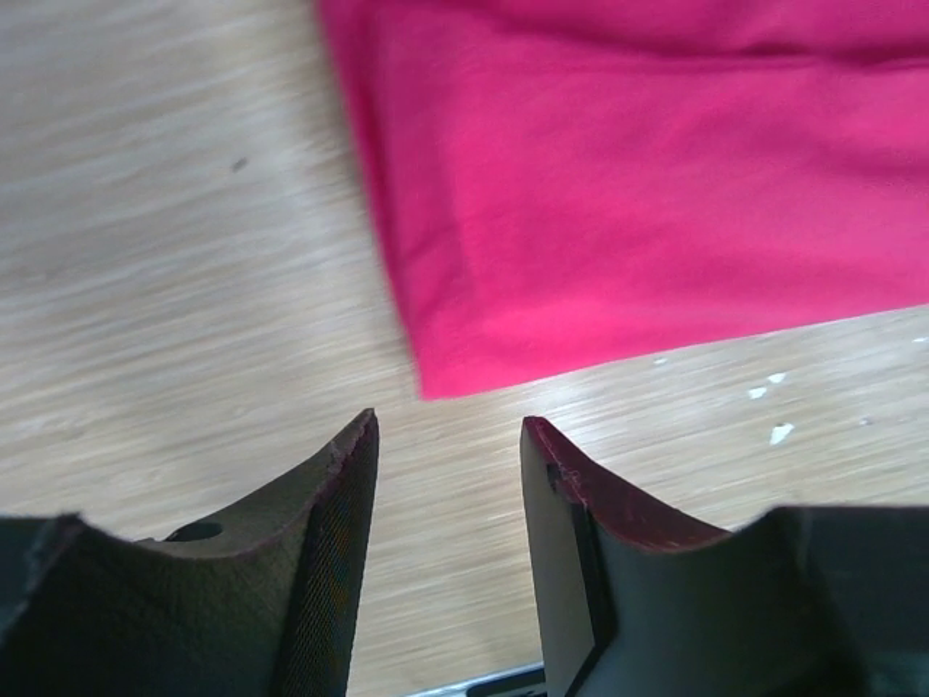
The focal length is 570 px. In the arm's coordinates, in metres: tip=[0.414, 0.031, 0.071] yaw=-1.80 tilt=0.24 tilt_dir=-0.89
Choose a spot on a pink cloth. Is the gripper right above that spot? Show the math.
Pink cloth: at (604, 180)
Spot straight below the gripper: (429, 302)
Offset right in the picture ≈ 0.054 m
Offset up in the picture ≈ 0.039 m
Picture right, in the arm's axes = (cos(yaw), sin(yaw)) = (cos(-1.80), sin(-1.80)) = (-0.227, -0.974)
Picture up, in the arm's axes = (-sin(yaw), cos(yaw)) = (0.974, -0.227)
Move = offset right × picture right + offset up × picture up = 0.054 × (-0.227, -0.974) + 0.039 × (0.974, -0.227) = (0.026, -0.061) m
Target = tip + move = (0.414, 0.031) + (0.026, -0.061) = (0.440, -0.030) m
Distance to move = √(0.026² + (-0.061)²) = 0.066 m
Lined up (within 0.02 m)? 0.066 ≥ 0.02, so no
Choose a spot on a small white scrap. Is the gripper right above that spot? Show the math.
Small white scrap: at (778, 434)
Spot straight below the gripper: (429, 302)
Offset right in the picture ≈ 0.173 m
Offset up in the picture ≈ -0.102 m
Picture right, in the arm's axes = (cos(yaw), sin(yaw)) = (cos(-1.80), sin(-1.80)) = (-0.227, -0.974)
Picture up, in the arm's axes = (-sin(yaw), cos(yaw)) = (0.974, -0.227)
Move = offset right × picture right + offset up × picture up = 0.173 × (-0.227, -0.974) + (-0.102) × (0.974, -0.227) = (-0.139, -0.145) m
Target = tip + move = (0.414, 0.031) + (-0.139, -0.145) = (0.275, -0.114) m
Distance to move = √((-0.139)² + (-0.145)²) = 0.201 m
Lined up (within 0.02 m)? 0.201 ≥ 0.02, so no
